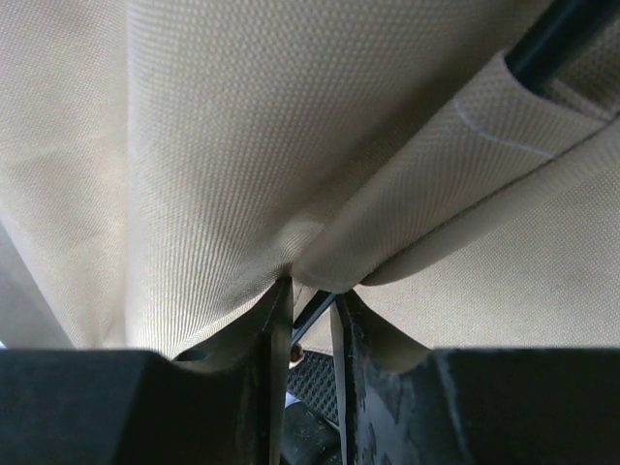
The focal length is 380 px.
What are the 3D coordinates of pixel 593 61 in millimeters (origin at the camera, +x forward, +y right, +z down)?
(68, 51, -32)

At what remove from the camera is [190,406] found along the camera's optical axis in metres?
0.036

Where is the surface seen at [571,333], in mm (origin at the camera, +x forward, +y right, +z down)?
(146, 100, 38)

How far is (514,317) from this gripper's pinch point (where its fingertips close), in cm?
8.4

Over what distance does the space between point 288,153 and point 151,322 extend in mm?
82

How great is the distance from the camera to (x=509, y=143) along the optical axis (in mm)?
79

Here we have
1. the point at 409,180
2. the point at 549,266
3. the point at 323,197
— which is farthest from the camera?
the point at 549,266

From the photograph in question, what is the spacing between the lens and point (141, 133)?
0.306 feet

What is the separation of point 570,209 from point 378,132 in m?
0.074

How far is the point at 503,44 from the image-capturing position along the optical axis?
80 mm

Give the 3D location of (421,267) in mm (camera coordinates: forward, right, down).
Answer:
(118, 33, 10)

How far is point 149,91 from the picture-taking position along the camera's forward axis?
8.5 cm

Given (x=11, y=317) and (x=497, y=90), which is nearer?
(x=497, y=90)

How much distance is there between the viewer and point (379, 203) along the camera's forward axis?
99 mm

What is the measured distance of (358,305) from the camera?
0.110m

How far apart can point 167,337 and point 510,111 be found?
126 millimetres

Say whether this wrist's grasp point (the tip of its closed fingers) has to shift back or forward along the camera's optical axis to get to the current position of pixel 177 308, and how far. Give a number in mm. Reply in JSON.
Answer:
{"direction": "back", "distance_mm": 22}

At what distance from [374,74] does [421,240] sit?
0.165 ft

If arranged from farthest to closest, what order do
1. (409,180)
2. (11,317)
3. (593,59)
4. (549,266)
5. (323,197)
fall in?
(11,317)
(549,266)
(323,197)
(409,180)
(593,59)

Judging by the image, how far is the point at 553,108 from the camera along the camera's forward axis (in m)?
0.072

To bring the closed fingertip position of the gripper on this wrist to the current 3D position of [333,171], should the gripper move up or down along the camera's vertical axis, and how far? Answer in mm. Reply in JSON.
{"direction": "up", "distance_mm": 37}

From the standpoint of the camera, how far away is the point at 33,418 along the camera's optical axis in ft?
0.099

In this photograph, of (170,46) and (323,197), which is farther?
(323,197)

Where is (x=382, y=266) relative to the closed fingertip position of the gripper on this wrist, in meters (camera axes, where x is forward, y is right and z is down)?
(-0.027, 0.024, -0.010)

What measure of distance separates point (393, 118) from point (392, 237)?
0.032m

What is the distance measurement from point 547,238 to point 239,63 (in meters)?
0.117

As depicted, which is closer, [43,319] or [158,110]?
[158,110]
